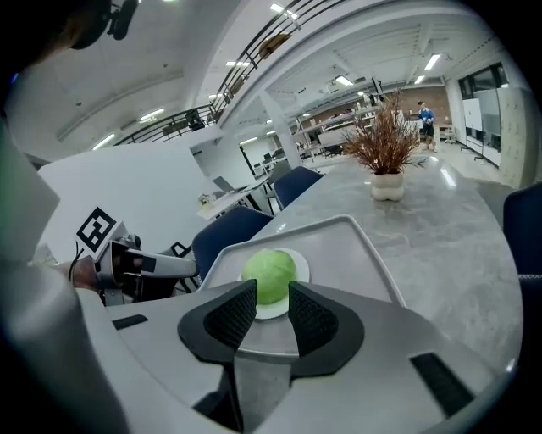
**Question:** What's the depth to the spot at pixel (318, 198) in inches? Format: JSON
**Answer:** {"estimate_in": 19.0}

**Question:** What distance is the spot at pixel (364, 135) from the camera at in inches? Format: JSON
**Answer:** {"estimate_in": 8.9}

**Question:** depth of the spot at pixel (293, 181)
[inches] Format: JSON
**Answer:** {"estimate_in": 27.5}

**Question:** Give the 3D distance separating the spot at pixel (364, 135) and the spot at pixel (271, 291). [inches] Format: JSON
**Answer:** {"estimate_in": 14.8}

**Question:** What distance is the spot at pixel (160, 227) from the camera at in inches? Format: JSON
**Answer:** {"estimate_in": 82.9}

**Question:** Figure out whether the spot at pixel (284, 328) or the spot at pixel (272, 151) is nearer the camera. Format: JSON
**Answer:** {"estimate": "spot at pixel (284, 328)"}

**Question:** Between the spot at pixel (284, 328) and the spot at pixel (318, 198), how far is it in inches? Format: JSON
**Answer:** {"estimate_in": 17.3}

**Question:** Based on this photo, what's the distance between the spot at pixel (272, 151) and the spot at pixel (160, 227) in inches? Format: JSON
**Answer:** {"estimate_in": 243.6}

